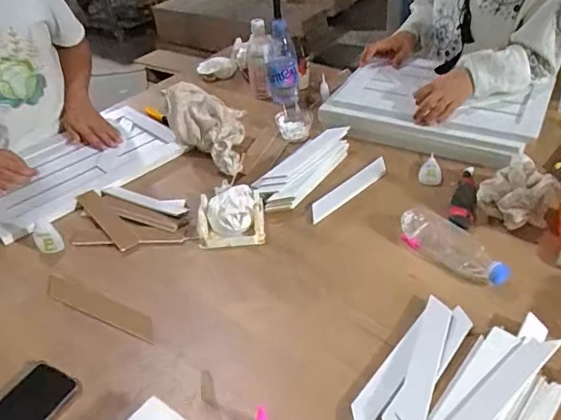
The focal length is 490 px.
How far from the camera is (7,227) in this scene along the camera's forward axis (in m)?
0.901

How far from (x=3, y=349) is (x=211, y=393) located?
1.037 feet

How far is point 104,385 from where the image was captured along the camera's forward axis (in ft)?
2.136

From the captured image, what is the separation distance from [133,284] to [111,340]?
0.110 metres

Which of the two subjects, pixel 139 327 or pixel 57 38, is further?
pixel 57 38

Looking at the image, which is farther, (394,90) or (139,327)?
(394,90)

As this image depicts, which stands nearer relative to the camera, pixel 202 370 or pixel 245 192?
pixel 202 370

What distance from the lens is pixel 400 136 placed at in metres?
1.024

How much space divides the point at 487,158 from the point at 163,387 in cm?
73.2

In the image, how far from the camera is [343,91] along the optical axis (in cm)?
114.5

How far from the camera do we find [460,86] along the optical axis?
1.002m

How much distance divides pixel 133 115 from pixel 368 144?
0.578 m

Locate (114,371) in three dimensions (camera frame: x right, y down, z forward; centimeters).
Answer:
(-22.2, 21.7, 66.9)

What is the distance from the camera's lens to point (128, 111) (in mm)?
1232

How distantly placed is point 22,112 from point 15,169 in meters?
0.143

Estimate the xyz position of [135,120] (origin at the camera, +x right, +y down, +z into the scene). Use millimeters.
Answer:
(-348, -215, 1205)

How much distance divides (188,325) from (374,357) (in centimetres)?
27.1

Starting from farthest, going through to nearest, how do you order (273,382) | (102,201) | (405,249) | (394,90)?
(394,90), (102,201), (405,249), (273,382)

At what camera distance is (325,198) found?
36.72 inches

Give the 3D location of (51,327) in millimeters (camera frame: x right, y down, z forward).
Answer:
(-335, 173, 737)

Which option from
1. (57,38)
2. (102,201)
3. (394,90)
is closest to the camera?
(102,201)

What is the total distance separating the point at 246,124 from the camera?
3.728 ft

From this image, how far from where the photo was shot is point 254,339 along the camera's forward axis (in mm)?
698
